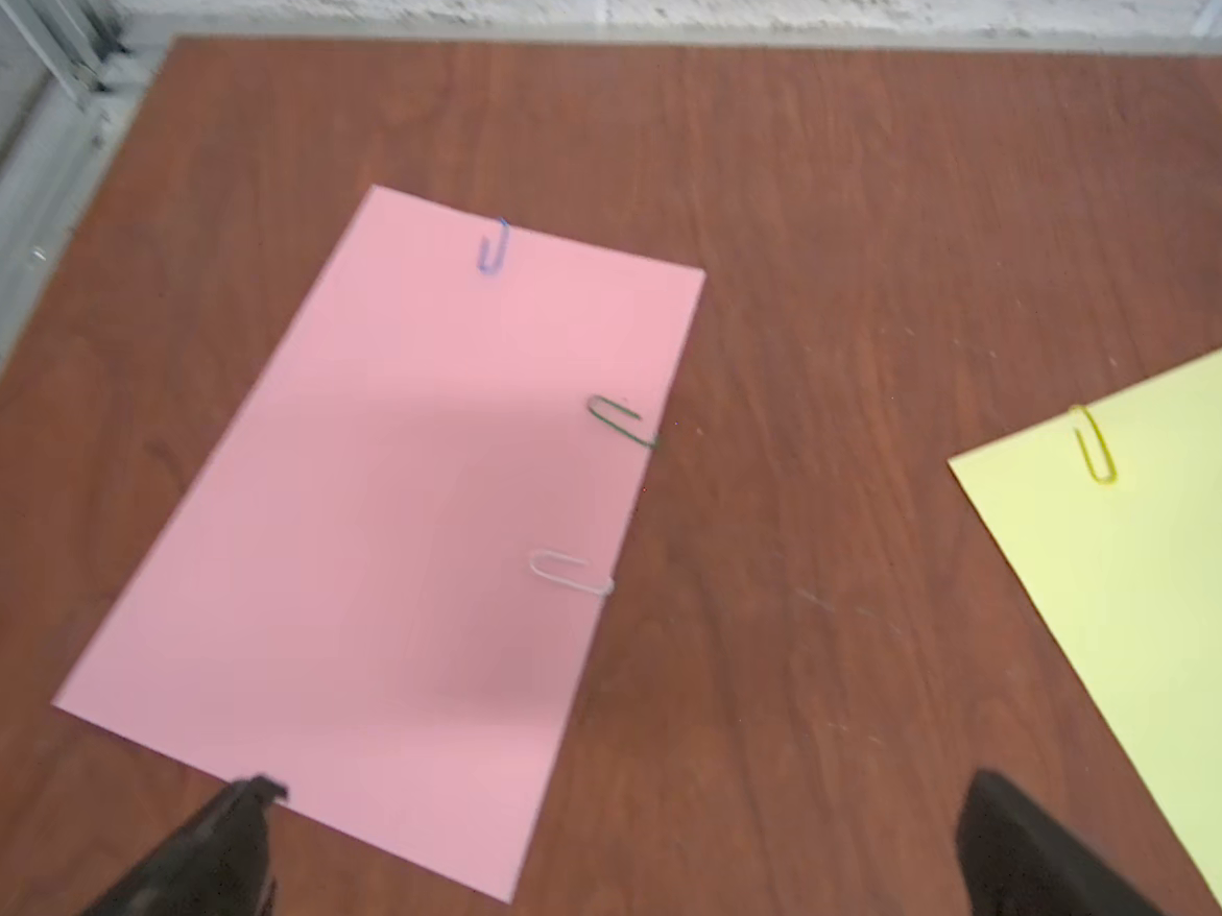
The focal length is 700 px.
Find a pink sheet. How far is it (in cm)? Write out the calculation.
Location: (381, 514)
Edges: (288, 785), (528, 230)
Apparent size = √((528 − 288)² + (785 − 230)²) = 605 px
Real size ≈ 21.1 cm
Distance = focal length × real size / apparent size = 700 × 21.1 / 605 = 24.4 cm
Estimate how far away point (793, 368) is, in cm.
27.3
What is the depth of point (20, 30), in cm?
34.8
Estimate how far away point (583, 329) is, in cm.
28.4
